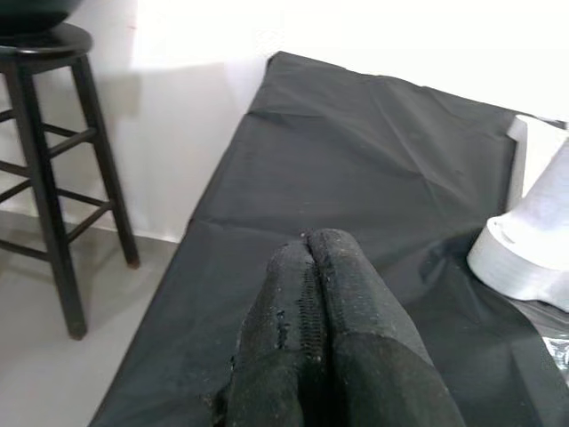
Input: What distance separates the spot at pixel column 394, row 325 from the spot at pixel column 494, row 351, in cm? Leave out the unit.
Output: 17.2
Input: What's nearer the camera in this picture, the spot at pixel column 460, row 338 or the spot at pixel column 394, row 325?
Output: spot at pixel column 394, row 325
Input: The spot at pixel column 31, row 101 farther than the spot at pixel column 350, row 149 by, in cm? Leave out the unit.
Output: 28.0
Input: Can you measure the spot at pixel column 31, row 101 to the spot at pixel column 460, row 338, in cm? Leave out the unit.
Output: 72.6
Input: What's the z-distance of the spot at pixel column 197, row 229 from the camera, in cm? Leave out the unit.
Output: 22.1
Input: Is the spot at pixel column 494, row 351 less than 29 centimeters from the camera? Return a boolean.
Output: true
